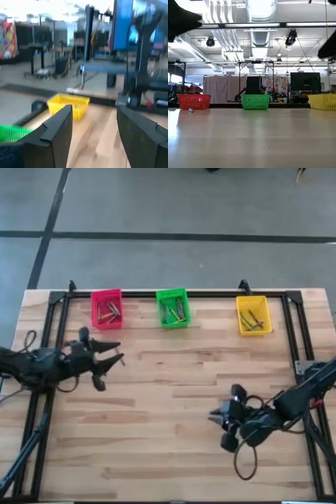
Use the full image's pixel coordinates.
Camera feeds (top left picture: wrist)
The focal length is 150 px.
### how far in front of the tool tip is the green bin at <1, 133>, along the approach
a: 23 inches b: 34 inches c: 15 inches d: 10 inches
d

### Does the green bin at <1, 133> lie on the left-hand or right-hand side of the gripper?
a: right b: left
b

